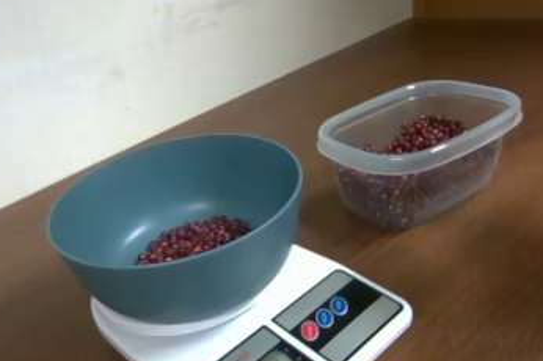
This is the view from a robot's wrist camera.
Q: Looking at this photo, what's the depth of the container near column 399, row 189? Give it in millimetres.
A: ~390 millimetres
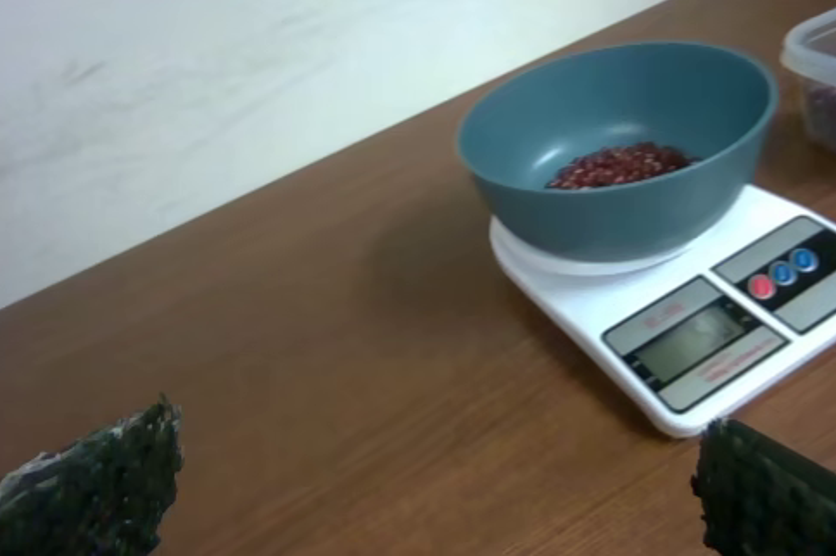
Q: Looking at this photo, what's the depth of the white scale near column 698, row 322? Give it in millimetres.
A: ~281 millimetres
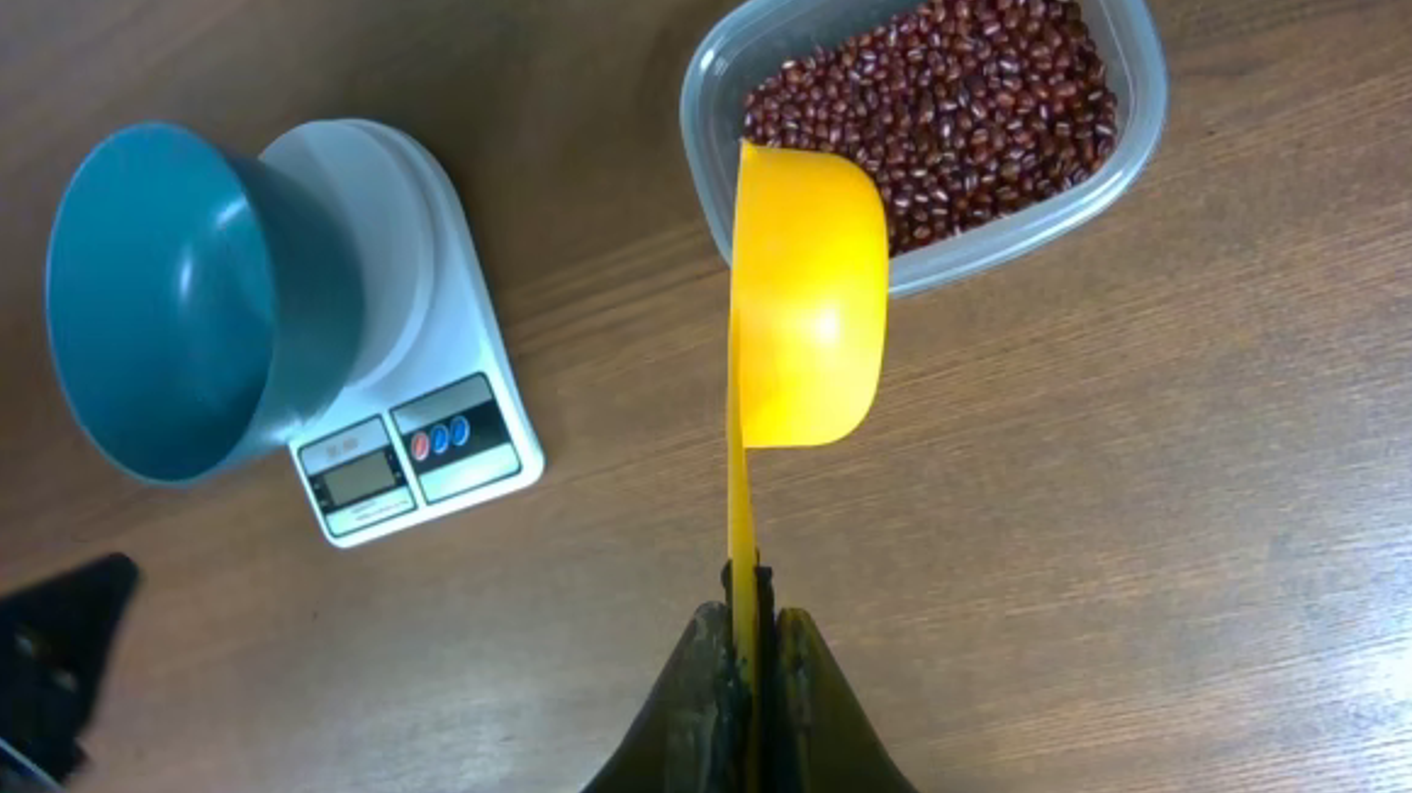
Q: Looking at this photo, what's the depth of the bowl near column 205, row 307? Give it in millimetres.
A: ~425 millimetres
